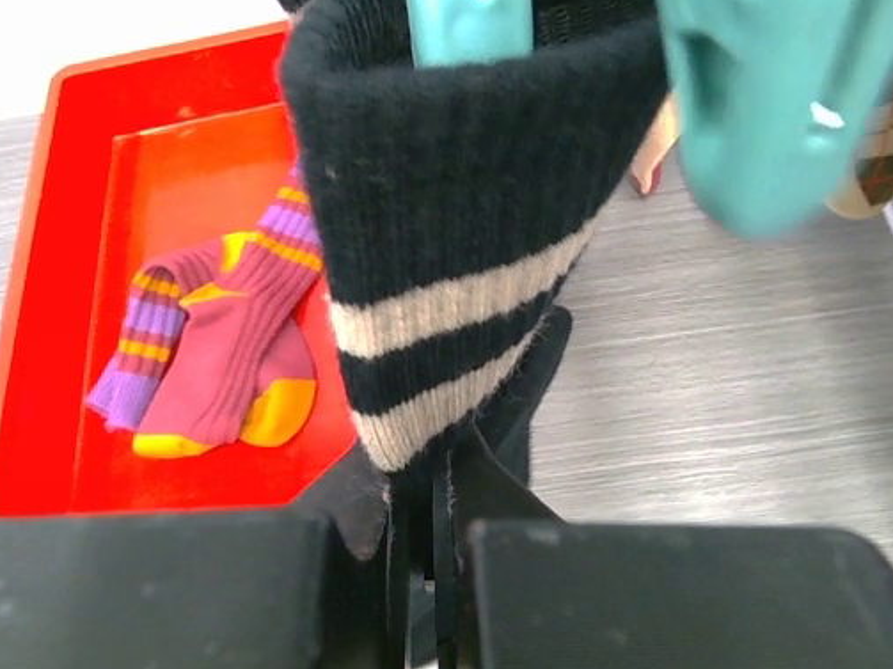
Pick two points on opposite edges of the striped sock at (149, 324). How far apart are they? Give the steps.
Physical span ≈ 13.8 cm
Opposite edges: (103, 417), (187, 249)
Apparent span = √((187 − 103)² + (417 − 249)²) = 188 px
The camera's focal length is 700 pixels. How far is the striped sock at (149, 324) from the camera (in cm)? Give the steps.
Depth = focal length × physical span / apparent span = 700 × 13.8 / 188 = 51.4 cm
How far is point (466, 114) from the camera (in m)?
0.065
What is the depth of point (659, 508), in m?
0.446
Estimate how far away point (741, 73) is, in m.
0.067
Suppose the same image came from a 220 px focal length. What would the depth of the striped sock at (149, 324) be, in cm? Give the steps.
Depth = focal length × physical span / apparent span = 220 × 13.8 / 188 = 16.1 cm
